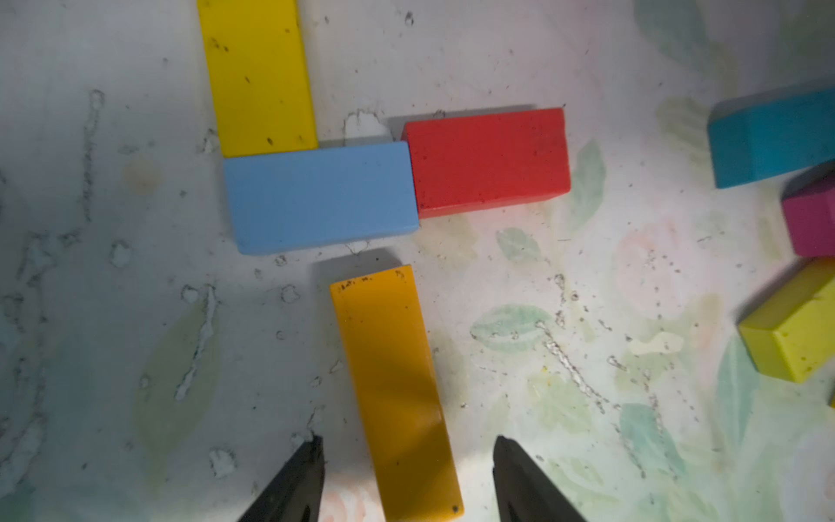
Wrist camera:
Would a 0.07 m advance of the TCP along its approach vector fall short of the red block at (489, 160)? -> no
Distance from the end of the fingers to the amber block at (393, 384), please. In metres, please. Tell me briefly. -> Roughly 0.018 m.
What's the distance to the light blue block at (320, 197) from the camera position in metres? Answer in a sentence. -> I'd say 0.094 m.
Approach-axis distance from fingertips to the long yellow block at (258, 76), please. In metres, please. Tell me briefly. -> 0.044 m or so.
Report the horizontal and vertical correction that brings the gripper in line with the red block at (489, 160). In metres, please. Reply in plain English. -> 0.028 m to the right and 0.075 m up to line up with the red block at (489, 160).
what in-plane offset gets the end effector aligned with the long yellow block at (258, 76) in the wrist cam view
In metres, please. Answer in a sentence. -> Jog 0.047 m to the left and 0.098 m up.
